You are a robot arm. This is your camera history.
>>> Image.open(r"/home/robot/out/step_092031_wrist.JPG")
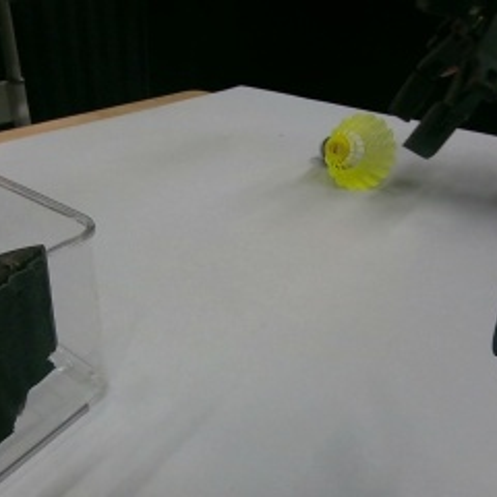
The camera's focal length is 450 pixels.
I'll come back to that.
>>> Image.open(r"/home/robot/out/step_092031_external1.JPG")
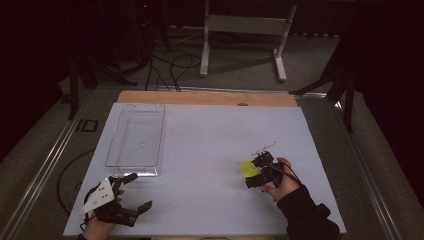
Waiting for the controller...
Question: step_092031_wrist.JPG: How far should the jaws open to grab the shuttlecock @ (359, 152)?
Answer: I'd put it at 0.064 m.

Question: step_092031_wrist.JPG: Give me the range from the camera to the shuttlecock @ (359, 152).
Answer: The camera is 0.402 m from the shuttlecock @ (359, 152).

